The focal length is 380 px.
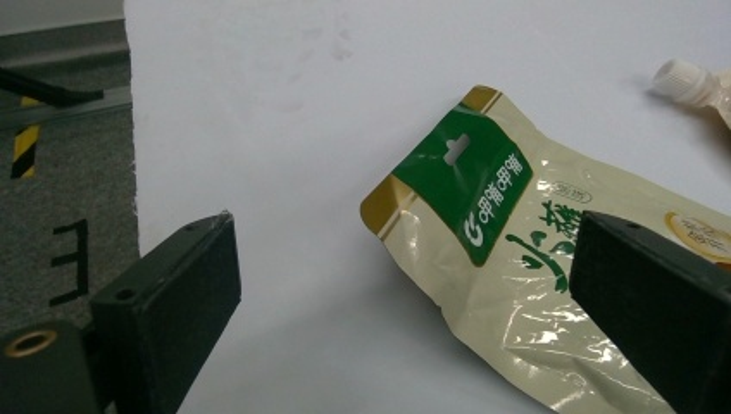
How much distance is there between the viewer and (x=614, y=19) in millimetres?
271

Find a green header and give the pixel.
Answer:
[466,175]

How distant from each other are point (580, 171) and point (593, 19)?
0.517 ft

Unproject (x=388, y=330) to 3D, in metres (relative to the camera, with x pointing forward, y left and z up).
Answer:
(0.137, -0.008, -0.045)

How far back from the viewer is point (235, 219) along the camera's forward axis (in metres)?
0.162

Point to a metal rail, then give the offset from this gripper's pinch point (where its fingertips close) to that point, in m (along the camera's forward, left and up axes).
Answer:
(83, 106), offset (0.995, 0.853, 0.310)

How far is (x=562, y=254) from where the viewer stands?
6.21 inches

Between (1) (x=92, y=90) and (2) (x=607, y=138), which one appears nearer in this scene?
(2) (x=607, y=138)

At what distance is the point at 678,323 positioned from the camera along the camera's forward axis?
0.217ft

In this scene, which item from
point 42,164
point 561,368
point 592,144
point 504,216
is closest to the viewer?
point 561,368

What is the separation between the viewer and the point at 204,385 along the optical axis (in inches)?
4.89

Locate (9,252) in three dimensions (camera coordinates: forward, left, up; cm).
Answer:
(84.2, 80.8, -10.3)

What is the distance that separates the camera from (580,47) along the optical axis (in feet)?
0.816

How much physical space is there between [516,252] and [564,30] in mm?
192

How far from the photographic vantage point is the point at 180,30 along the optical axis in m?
0.242

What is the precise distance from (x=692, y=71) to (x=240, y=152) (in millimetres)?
247

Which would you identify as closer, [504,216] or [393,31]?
[504,216]

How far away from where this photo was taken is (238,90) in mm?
210

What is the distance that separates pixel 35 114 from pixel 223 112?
1266mm
